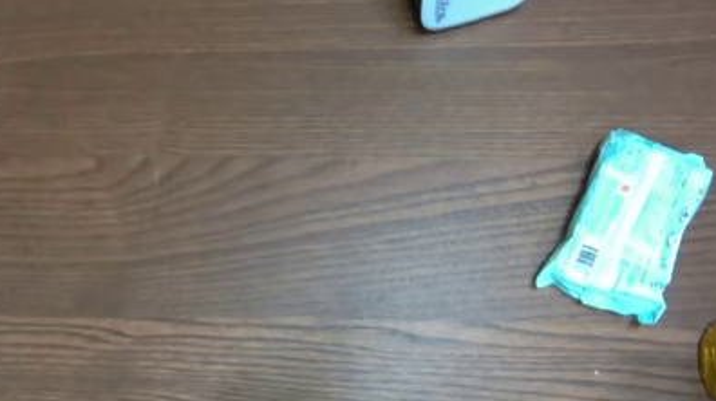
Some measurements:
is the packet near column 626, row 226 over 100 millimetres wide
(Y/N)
N
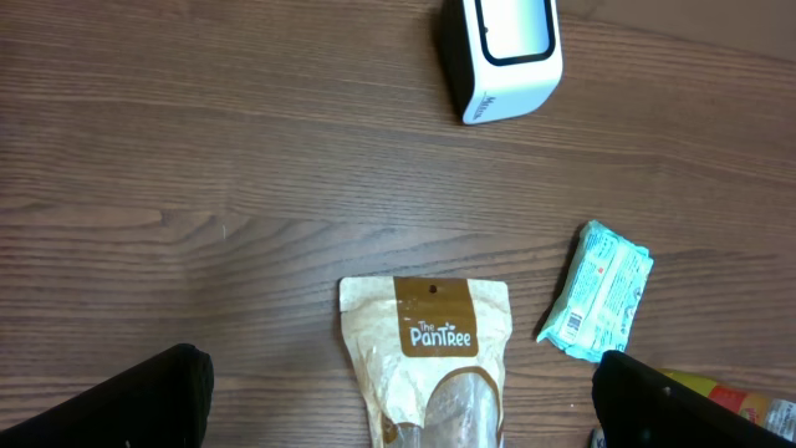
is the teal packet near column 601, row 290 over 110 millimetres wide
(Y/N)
N
